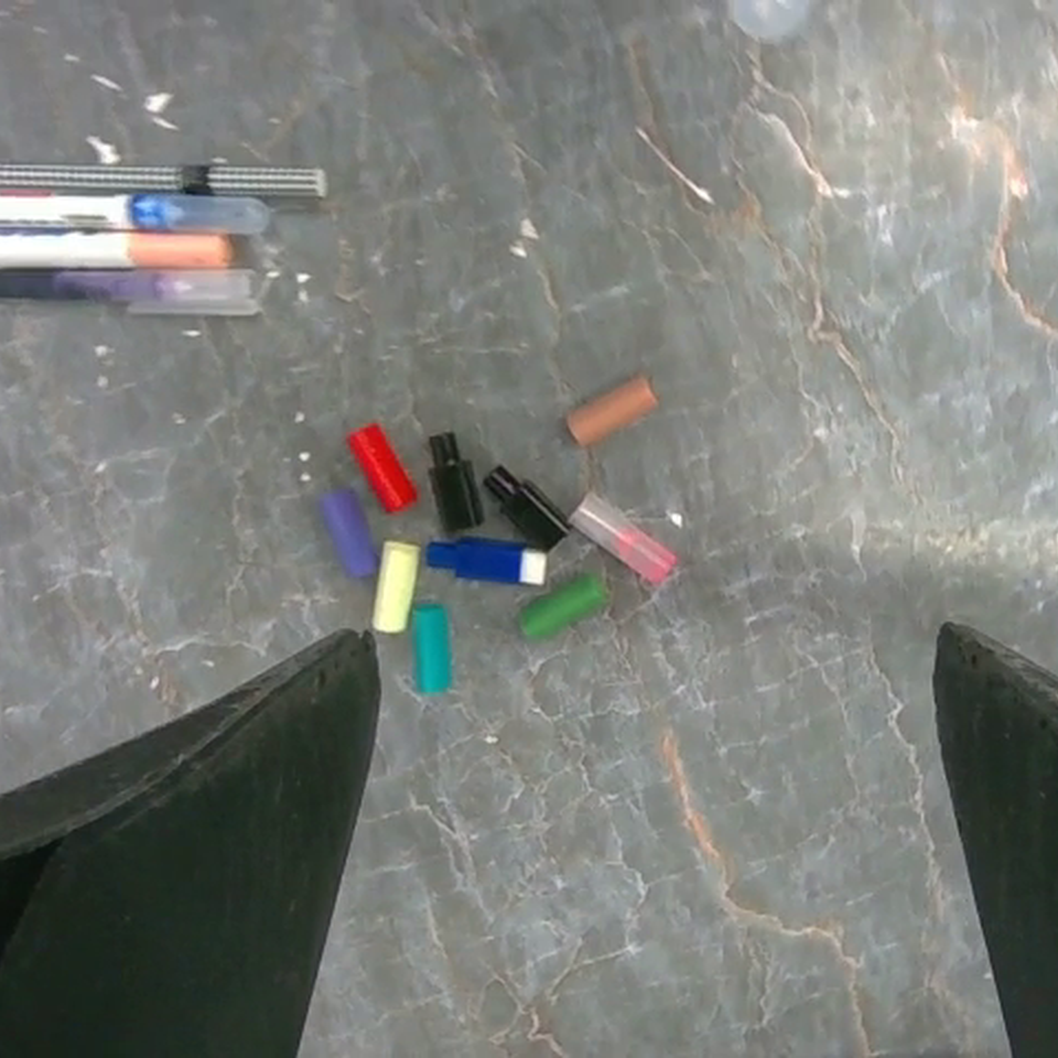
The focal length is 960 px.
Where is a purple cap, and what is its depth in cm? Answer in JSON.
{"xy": [349, 530], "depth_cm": 32.7}
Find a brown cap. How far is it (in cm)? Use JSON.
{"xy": [607, 413], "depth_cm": 32.3}
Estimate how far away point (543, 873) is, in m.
0.362
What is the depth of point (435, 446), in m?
0.325
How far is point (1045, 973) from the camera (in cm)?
10.6
